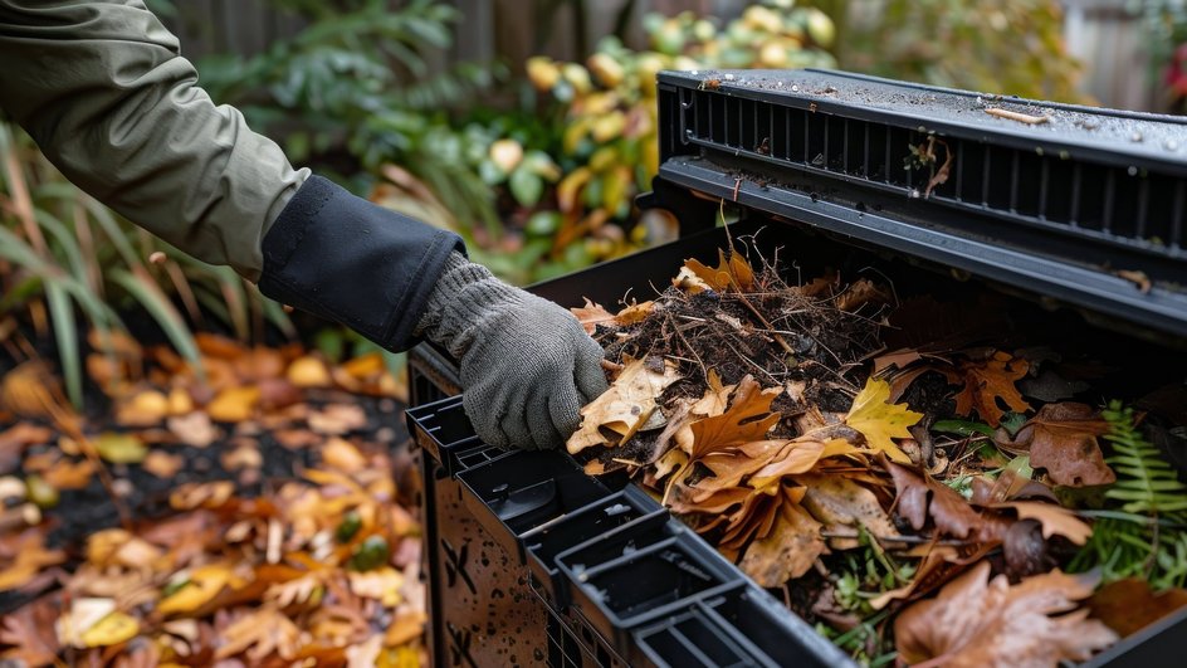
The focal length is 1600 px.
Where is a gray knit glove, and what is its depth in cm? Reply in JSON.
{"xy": [512, 357], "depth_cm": 103.7}
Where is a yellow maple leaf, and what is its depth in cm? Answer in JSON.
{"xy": [882, 419], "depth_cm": 101.5}
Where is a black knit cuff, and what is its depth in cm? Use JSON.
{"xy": [355, 262], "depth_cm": 110.0}
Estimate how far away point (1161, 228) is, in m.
0.85
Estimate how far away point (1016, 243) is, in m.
0.92
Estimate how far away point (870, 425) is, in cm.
101.3
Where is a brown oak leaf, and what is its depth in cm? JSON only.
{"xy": [1066, 444], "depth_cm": 97.3}
